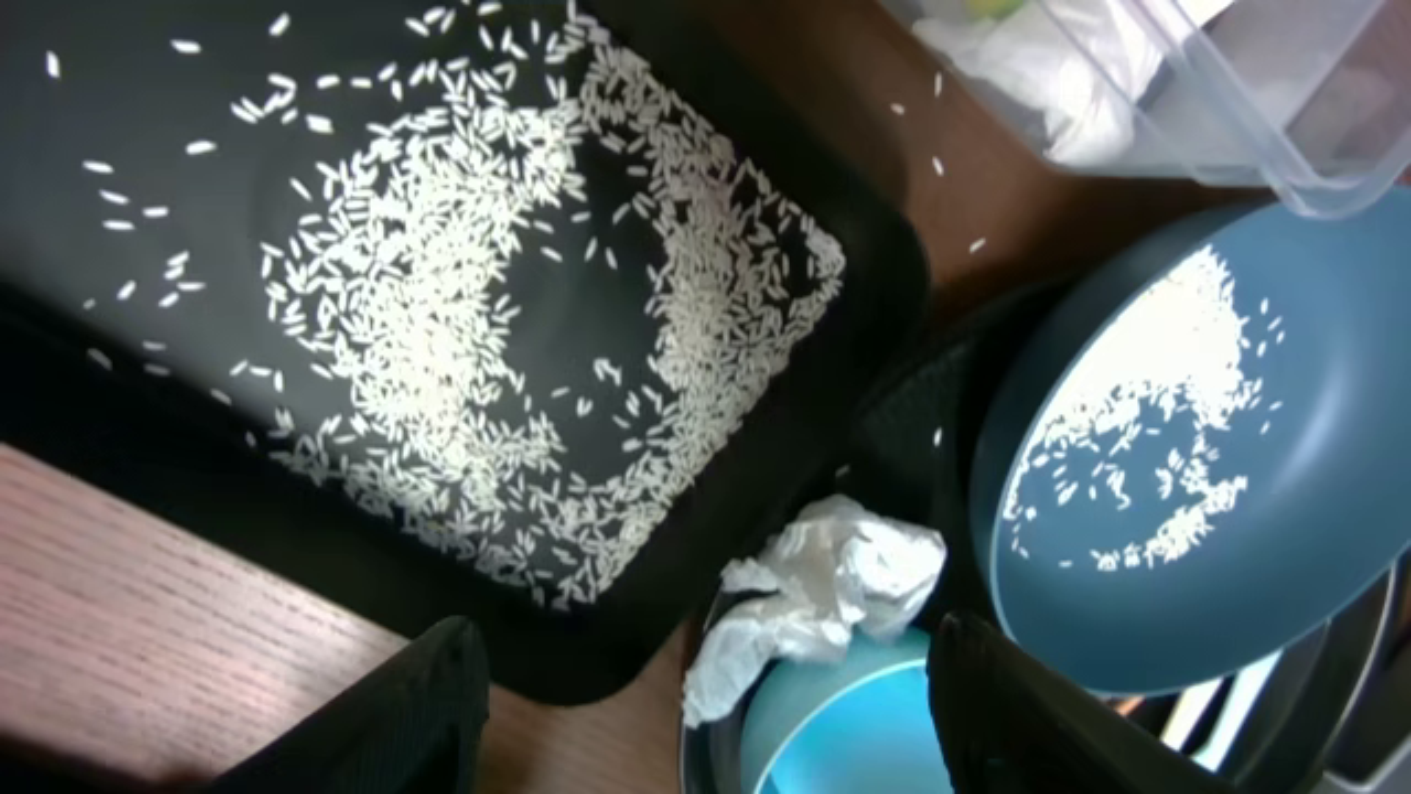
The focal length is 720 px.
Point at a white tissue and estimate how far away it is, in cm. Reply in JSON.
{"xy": [849, 563], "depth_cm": 24.5}
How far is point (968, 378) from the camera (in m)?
0.26
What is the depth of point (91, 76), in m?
0.18
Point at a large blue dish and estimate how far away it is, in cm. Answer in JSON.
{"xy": [1143, 629], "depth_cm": 30.4}
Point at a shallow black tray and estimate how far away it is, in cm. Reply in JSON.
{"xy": [139, 433], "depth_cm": 19.8}
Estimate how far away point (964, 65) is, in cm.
22.7
